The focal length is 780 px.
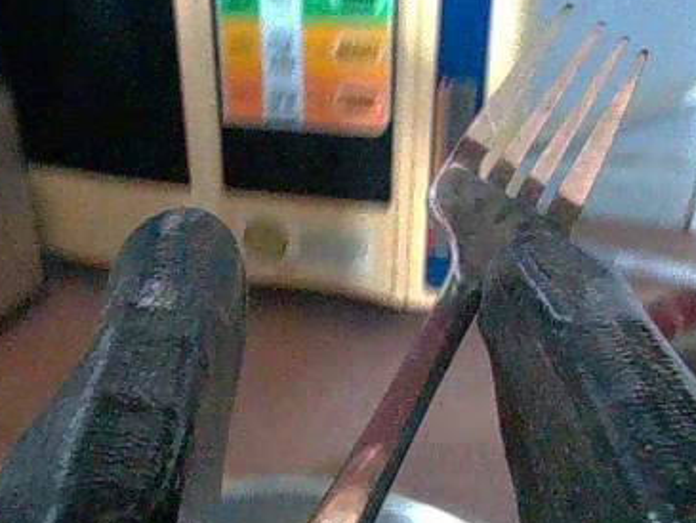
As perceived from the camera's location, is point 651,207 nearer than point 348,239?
No

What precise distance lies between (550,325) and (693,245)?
1.289 ft

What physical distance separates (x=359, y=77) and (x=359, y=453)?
0.210 meters

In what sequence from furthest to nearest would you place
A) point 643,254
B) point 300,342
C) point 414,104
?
point 643,254, point 300,342, point 414,104

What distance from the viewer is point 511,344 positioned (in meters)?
0.087

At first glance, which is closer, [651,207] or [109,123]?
[109,123]

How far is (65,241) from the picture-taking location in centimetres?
35.9

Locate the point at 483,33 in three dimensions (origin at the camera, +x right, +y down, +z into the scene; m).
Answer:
(0.048, -0.081, 0.273)

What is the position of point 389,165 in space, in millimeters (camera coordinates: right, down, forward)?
(16, -38, 302)

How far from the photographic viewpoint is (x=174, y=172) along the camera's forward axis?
325 mm

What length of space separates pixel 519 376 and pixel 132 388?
0.041m

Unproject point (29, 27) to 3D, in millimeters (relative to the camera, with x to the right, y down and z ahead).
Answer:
(-134, -98, 314)

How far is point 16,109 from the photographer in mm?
329

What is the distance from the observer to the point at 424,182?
11.93 inches

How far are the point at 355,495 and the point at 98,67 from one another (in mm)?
267

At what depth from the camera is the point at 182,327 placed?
74mm

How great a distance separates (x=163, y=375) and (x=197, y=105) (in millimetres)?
255

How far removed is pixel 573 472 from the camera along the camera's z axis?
0.070 metres

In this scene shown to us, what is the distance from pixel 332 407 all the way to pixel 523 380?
22.9 centimetres

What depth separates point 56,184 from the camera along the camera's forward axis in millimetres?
345

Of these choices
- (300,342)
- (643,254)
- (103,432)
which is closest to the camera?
(103,432)

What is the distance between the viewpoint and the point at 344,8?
0.910ft
